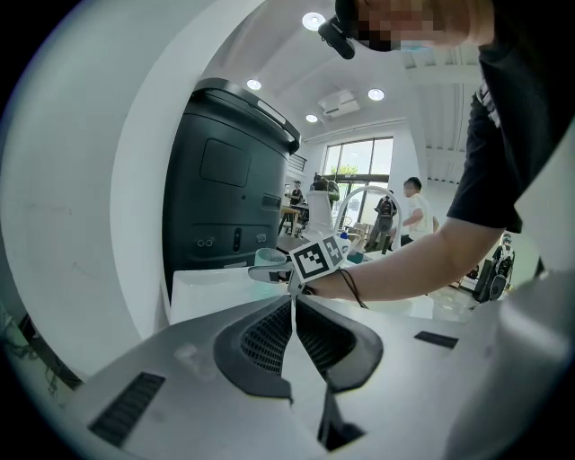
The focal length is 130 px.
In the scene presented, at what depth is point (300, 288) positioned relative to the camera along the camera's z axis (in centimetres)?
24.8

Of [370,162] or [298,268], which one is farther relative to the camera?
[370,162]

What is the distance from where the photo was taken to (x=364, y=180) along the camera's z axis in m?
4.826

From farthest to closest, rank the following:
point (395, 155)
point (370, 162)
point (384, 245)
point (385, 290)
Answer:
point (370, 162) → point (395, 155) → point (384, 245) → point (385, 290)

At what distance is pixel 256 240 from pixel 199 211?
0.815ft

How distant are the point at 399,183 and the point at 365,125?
8.506ft

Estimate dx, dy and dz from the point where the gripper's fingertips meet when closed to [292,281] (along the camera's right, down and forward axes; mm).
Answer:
(-2, 47, 142)

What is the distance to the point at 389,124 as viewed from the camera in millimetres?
3434

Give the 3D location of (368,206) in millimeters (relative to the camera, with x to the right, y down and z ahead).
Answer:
(3054, -902, 4750)

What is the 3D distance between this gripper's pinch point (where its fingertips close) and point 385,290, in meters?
0.197

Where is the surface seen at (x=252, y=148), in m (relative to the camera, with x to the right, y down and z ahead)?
(-0.129, -0.279, 0.419)

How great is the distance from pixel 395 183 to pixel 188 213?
5272mm

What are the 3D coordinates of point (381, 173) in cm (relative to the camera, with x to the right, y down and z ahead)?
(342.2, -207.9, 427.8)

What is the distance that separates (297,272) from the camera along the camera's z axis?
0.243m

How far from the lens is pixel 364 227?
408.9 centimetres

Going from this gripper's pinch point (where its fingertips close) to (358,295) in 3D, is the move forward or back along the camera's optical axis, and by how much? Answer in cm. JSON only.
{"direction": "forward", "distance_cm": 11.6}

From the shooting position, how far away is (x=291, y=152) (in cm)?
60.3

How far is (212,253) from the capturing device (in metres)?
0.409

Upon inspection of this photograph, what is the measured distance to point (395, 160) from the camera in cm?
360.0

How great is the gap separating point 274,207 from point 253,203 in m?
0.118

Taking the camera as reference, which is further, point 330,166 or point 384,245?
point 330,166

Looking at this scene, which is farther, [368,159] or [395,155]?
[368,159]

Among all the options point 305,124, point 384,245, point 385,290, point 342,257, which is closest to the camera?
point 385,290

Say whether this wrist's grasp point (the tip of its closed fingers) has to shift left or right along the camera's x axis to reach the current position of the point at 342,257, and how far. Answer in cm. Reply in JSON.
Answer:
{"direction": "right", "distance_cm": 10.1}

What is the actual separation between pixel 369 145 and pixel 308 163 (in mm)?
3092

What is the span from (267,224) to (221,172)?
0.914 feet

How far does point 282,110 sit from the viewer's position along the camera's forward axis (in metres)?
4.688
